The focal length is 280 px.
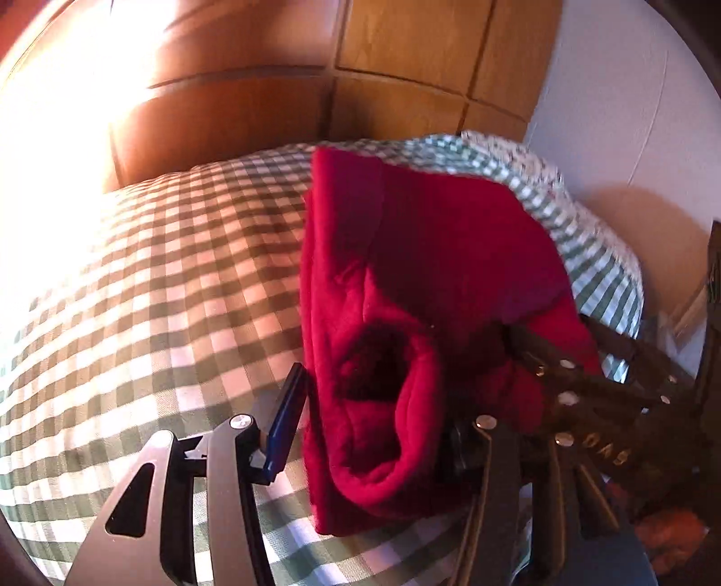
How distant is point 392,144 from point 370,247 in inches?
16.58

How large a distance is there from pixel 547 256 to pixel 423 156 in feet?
1.180

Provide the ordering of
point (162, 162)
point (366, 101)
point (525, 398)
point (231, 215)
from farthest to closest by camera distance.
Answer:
1. point (366, 101)
2. point (162, 162)
3. point (231, 215)
4. point (525, 398)

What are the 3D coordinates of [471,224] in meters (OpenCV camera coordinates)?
(0.074, -0.051, 0.167)

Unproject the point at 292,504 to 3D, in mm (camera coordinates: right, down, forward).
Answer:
(-32, 97, 104)

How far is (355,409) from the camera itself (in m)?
0.091

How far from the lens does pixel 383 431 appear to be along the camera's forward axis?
0.283ft

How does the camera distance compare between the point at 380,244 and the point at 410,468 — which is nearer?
the point at 410,468

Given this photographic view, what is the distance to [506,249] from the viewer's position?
15.7 cm

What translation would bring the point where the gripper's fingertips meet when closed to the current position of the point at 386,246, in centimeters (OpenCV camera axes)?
(1.4, -6.3, 0.7)

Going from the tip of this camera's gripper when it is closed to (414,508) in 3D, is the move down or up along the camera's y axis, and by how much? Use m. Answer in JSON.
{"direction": "down", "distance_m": 0.034}

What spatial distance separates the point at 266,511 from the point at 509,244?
20.6cm

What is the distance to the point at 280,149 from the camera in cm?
37.0

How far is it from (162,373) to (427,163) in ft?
1.526

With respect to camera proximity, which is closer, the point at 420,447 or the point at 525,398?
the point at 420,447

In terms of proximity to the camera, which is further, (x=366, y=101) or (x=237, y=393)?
(x=366, y=101)

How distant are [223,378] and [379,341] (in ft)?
0.310

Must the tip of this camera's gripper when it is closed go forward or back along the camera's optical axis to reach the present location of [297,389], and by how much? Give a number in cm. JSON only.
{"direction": "back", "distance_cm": 3.2}

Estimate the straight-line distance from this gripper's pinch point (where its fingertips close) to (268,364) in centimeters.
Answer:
5.3

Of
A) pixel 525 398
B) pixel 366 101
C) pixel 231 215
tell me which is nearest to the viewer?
pixel 525 398

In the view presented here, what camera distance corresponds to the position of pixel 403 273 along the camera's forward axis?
13.0cm

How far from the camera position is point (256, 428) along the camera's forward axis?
7.4 cm

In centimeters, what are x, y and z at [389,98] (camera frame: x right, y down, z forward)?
(6.3, -42.7, 46.5)

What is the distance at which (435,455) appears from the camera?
71mm

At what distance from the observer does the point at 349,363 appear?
9.9cm

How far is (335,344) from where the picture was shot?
103 millimetres

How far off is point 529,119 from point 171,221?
3.559 ft
